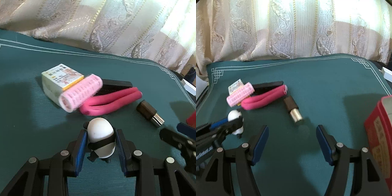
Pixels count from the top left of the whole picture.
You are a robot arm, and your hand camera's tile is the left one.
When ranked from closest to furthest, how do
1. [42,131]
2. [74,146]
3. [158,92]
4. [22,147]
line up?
[74,146]
[22,147]
[42,131]
[158,92]

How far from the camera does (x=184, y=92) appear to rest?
1.102 feet

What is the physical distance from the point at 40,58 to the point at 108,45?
213 mm

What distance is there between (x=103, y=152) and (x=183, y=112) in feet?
0.90

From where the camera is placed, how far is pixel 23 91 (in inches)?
6.62

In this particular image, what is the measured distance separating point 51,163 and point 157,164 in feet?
0.26

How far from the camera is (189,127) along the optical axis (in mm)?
138

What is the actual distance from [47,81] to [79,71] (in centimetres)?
11.1

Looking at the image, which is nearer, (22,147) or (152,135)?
(22,147)

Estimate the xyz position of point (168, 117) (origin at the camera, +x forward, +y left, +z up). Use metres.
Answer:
(0.208, -0.160, -0.043)

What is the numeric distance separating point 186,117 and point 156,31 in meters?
0.29

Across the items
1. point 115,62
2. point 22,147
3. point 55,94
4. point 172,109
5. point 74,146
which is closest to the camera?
point 74,146

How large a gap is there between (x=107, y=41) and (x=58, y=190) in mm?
352

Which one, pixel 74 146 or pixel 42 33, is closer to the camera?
pixel 74 146

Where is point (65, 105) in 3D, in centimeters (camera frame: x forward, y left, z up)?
(13.2, 4.1, -0.9)

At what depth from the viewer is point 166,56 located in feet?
1.41

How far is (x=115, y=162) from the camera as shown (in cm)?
12.3

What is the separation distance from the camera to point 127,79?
0.27 meters

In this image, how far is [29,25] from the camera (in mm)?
215

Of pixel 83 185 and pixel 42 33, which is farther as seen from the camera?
pixel 42 33

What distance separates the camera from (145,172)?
52mm

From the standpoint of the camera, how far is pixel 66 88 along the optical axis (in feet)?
0.46

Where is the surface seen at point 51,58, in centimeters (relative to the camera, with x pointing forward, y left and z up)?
(26.5, 12.7, 10.7)
